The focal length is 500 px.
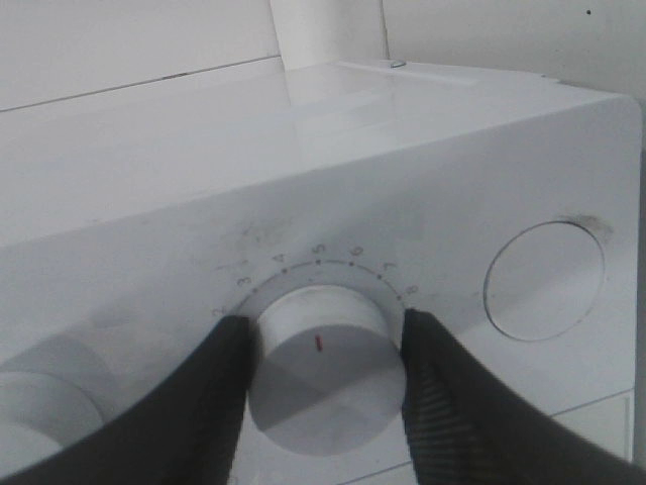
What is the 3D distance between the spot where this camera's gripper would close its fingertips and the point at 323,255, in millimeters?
23

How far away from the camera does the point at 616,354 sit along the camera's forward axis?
150 millimetres

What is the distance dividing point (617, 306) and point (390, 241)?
72 mm

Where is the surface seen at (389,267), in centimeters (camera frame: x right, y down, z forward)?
(1.7, 1.1, 12.6)

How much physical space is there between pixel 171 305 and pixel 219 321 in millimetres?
13

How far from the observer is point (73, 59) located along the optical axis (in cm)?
80.6

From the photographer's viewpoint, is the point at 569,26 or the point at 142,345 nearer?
the point at 142,345

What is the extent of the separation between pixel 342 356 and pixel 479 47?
17.8 cm

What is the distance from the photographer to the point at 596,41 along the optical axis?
6.30 inches

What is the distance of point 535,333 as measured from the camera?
141 mm

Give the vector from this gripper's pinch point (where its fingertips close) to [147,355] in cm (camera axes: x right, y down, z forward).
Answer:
(-4.2, 0.0, 0.0)

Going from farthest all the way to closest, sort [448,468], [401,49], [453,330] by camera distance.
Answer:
[401,49] → [453,330] → [448,468]

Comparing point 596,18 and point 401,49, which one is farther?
point 401,49

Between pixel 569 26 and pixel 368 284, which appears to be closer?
pixel 368 284

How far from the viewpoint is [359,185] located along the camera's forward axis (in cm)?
11.8

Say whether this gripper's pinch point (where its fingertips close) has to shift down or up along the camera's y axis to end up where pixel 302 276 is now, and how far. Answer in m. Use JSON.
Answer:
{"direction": "up", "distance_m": 0.018}

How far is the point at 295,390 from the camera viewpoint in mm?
111

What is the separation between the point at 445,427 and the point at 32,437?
0.082m

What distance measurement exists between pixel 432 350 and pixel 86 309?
0.076m

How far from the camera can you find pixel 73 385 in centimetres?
11.9

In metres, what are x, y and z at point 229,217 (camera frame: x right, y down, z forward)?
(-0.021, -0.001, 0.114)

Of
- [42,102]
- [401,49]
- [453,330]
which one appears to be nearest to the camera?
[453,330]

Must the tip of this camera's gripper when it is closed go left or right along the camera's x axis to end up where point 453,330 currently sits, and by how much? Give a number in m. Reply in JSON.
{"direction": "right", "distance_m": 0.035}

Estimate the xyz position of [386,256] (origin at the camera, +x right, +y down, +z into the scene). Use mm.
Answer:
(16, 8, 124)

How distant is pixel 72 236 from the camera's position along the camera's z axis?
108 millimetres

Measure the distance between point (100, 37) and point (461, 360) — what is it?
0.869 meters

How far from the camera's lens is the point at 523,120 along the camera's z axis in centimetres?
12.1
